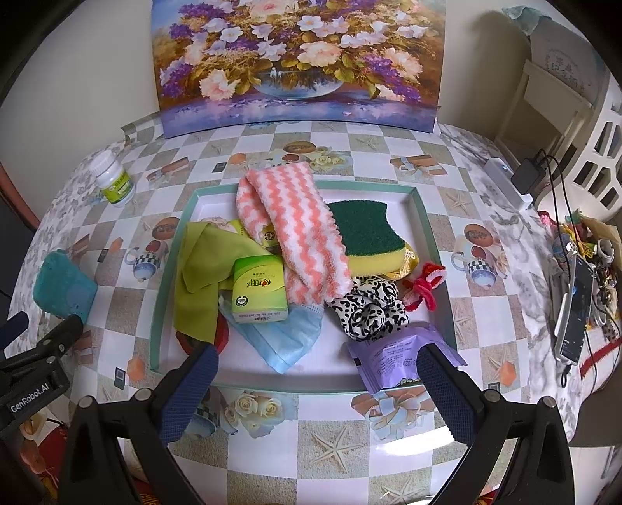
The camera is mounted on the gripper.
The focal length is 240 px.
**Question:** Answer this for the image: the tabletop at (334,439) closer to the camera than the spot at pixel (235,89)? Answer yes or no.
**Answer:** Yes

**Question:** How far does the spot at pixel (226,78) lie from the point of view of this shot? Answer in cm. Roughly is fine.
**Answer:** 33 centimeters

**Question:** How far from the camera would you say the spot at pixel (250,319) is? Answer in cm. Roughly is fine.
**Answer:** 20 centimeters

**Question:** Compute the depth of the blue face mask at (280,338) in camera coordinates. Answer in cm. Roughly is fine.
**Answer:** 20 centimeters

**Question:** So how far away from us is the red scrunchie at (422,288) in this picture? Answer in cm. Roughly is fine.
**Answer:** 21 centimeters

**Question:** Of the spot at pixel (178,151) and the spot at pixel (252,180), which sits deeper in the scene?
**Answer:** The spot at pixel (178,151)

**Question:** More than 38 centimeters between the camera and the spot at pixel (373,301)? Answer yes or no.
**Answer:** No

